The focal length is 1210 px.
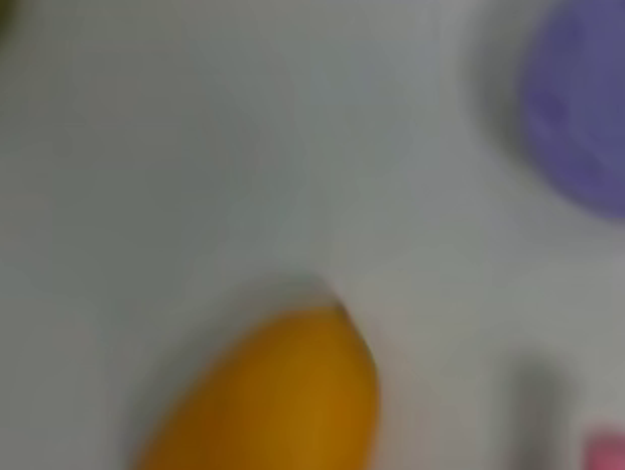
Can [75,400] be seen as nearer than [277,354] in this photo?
No

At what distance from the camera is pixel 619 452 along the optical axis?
14.56 inches

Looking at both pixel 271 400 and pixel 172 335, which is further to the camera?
pixel 172 335

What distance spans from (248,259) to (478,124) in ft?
0.323

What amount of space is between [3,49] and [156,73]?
67 millimetres

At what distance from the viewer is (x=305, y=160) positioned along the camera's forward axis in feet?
1.480

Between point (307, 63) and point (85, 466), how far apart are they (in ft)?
0.579

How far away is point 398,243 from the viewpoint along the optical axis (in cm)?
43.9

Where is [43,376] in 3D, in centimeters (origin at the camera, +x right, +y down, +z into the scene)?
(-10.6, 5.6, 47.6)

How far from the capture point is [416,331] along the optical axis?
435mm

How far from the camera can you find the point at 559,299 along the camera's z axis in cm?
42.2

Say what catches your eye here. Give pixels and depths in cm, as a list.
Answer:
- mango (255, 466): 39.3 cm

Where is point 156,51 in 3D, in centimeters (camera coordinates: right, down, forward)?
(-6.0, -7.1, 47.1)

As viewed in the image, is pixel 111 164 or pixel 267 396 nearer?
pixel 267 396

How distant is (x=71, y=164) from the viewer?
0.478 metres

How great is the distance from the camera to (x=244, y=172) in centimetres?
45.7

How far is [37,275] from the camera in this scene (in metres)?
0.480

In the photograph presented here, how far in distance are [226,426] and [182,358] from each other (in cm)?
6.8
